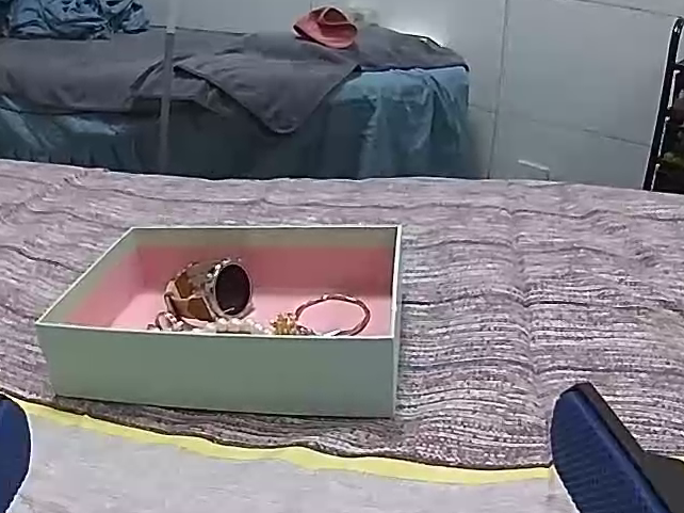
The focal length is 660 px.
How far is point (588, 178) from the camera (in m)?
1.44
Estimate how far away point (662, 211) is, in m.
0.54
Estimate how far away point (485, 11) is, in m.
1.50
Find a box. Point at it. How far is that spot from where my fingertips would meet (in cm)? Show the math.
Where the fingertips would meet: pixel (298, 387), depth ~ 12.9 cm
Box: pixel (100, 352), depth ~ 34.1 cm
Forward = object depth - fingertip depth = 34.1 - 12.9 = 21.2 cm
Right of the fingertips ~ -10.6 cm
Down from the fingertips ~ 4.3 cm
Distance = sqrt(forward**2 + right**2 + down**2) = sqrt(21.2**2 + (-10.6)**2 + 4.3**2) = 24.1 cm
